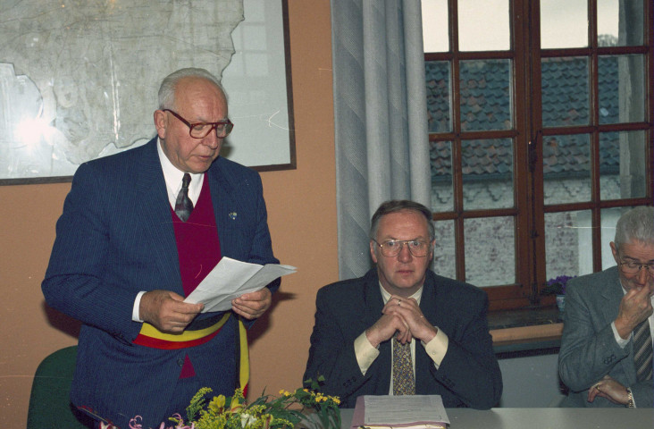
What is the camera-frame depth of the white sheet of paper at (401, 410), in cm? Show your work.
Opposite edges: (363, 411), (445, 409)
Physical size across the view ≈ 23.1 cm
Size in the image = √((445 − 363)² + (411 − 409)²) = 82 px
Focal length ≈ 640 px
Depth = focal length × physical size / size in the image = 640 × 23.1 / 82 = 180.3 cm
